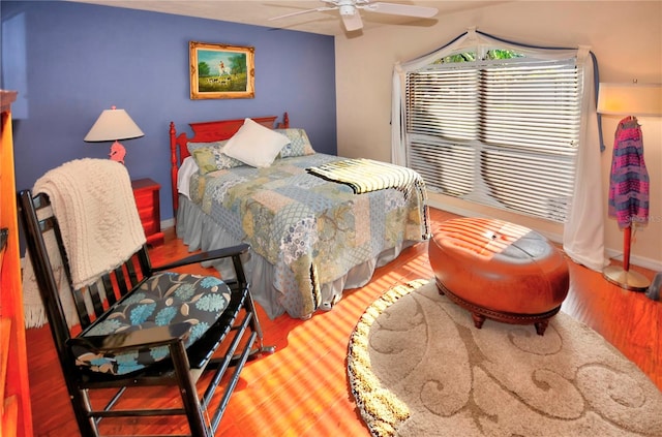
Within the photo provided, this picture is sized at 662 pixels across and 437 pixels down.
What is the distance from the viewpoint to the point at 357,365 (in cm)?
206

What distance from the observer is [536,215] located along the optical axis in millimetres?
3756

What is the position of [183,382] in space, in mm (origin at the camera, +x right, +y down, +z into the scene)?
(-525, 585, 1366)

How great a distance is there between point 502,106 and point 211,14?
3056mm

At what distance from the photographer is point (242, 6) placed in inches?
139

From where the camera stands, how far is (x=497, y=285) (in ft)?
6.92

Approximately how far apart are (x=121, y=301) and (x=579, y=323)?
2598 millimetres

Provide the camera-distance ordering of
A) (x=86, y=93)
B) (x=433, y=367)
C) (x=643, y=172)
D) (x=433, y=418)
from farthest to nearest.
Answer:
(x=86, y=93), (x=643, y=172), (x=433, y=367), (x=433, y=418)

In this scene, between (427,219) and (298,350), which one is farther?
(427,219)

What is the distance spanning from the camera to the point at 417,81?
4551 millimetres

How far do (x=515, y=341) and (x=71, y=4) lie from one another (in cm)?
423

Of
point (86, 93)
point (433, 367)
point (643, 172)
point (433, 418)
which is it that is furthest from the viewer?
point (86, 93)

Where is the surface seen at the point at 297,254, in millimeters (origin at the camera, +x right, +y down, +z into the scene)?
(-210, 226, 2398)

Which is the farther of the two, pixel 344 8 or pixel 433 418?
pixel 344 8

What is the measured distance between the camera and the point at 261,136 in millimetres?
3996

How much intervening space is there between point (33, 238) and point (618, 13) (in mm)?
3928

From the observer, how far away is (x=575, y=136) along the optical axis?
331 centimetres

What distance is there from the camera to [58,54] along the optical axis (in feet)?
10.5

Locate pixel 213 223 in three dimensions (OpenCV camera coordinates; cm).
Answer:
(-100, 4, 327)

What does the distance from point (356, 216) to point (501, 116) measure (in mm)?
2098

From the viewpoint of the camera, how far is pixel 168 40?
3.81 m

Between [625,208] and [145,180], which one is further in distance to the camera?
[145,180]

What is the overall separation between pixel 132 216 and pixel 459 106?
3.54 meters
